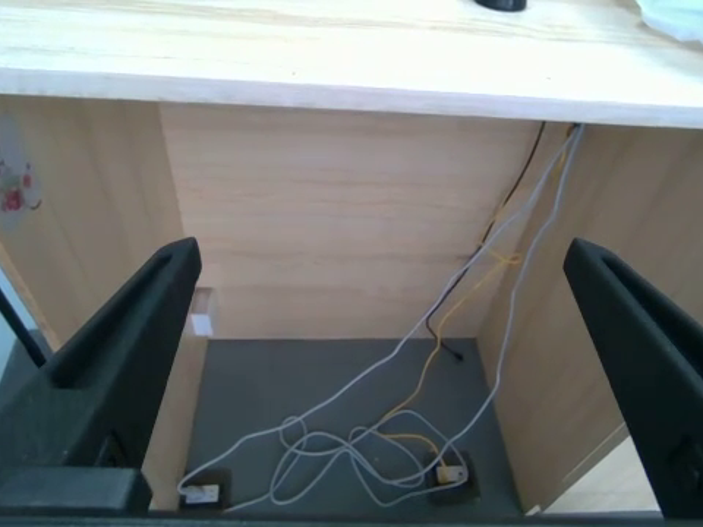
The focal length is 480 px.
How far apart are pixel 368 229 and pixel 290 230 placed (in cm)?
17.2

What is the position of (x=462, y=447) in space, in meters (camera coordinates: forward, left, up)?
(1.197, -0.278, -0.459)

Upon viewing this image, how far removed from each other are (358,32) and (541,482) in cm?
103.6

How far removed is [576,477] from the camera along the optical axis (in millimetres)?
921

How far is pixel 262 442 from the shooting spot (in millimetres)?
1161

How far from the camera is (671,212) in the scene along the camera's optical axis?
0.70 meters

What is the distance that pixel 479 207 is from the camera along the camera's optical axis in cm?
106.4

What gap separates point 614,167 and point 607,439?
471 mm

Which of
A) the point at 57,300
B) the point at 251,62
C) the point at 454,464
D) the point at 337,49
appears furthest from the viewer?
the point at 454,464

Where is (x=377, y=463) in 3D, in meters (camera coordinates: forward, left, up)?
(1.154, -0.063, -0.482)

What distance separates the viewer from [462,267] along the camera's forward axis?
1.20 meters

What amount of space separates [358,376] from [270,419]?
0.827ft

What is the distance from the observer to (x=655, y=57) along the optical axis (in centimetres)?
38.3

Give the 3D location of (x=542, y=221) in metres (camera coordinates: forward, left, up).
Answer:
(1.044, -0.414, 0.089)

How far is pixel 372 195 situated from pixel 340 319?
1.376 feet

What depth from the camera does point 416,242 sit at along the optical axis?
3.697ft

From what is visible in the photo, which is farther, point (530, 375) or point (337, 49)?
point (530, 375)

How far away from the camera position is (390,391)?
127.2cm

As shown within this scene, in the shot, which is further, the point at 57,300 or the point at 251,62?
the point at 57,300

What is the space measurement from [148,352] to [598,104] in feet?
0.94

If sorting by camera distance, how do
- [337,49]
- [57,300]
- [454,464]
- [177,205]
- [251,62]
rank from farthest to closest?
[454,464] → [177,205] → [57,300] → [337,49] → [251,62]

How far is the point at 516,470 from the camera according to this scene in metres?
1.15

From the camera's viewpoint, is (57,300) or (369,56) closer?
(369,56)
